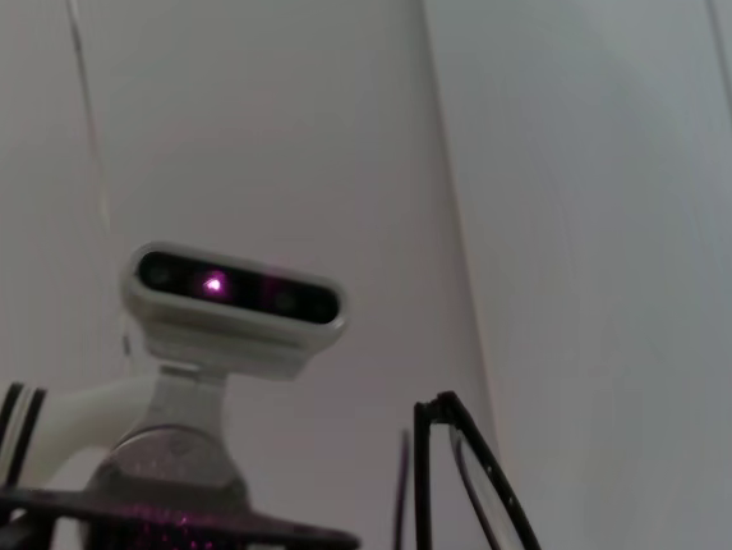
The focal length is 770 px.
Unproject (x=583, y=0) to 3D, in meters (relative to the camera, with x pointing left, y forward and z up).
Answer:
(-0.173, 0.625, 0.219)

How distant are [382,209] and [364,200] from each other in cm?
2.1

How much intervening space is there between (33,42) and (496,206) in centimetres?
45.6

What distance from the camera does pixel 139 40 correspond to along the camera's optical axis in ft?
2.421

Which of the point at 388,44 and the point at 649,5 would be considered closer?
the point at 649,5

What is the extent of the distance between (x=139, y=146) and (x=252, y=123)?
0.355ft

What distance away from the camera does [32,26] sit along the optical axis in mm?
705

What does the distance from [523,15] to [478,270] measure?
0.238m

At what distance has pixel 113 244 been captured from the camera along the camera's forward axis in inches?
28.10

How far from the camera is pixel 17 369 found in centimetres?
69.2

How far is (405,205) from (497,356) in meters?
0.179

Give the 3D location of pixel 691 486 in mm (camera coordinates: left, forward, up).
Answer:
(-234, 562, -152)

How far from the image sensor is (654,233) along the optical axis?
0.576 m

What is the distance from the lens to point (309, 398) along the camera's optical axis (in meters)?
0.751

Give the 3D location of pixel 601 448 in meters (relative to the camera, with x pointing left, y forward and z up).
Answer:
(-0.198, 0.657, -0.146)

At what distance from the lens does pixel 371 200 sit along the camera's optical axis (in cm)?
78.4

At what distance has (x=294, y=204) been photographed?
76.0cm

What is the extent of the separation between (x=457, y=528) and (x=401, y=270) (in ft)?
0.868

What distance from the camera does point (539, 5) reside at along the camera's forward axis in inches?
26.54
